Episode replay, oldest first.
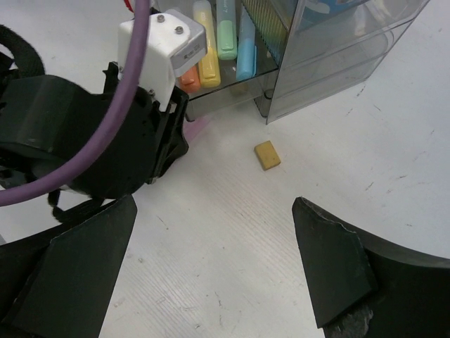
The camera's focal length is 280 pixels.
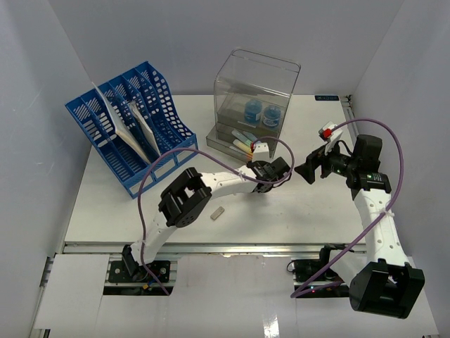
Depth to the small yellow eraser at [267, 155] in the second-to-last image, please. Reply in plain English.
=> The camera sees the small yellow eraser at [267, 155] in the second-to-last image at a depth of 13.6 in.
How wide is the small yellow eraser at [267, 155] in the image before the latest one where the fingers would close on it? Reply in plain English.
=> The true width of the small yellow eraser at [267, 155] in the image before the latest one is 1.0 in.
